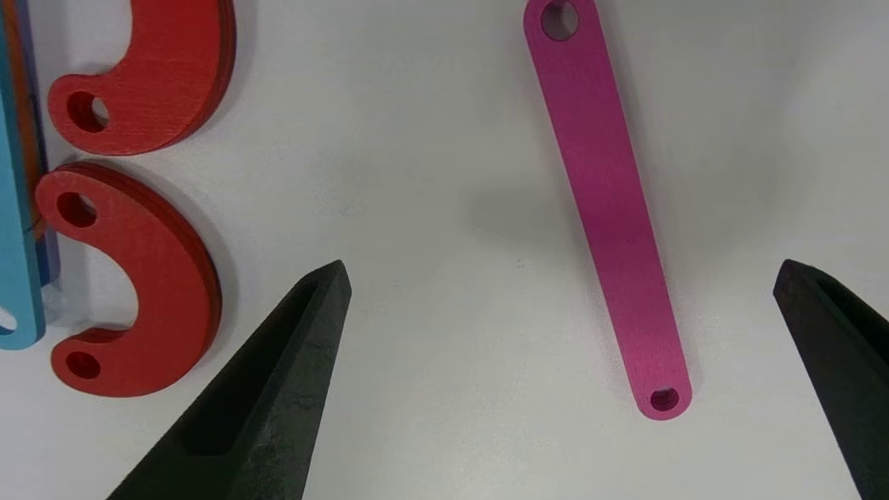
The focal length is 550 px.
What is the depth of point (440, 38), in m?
0.138
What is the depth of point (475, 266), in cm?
16.2
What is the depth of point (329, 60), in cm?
14.0
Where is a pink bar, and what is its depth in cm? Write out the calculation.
Location: (611, 214)
Endpoints: (579, 215), (645, 197)
Size in the image = sqrt((645 - 579)**2 + (215 - 197)**2) = 68 px
True size ~ 1.8 cm
Distance from the camera = focal length * true size / size in the image = 550 * 1.8 / 68 = 14.6 cm
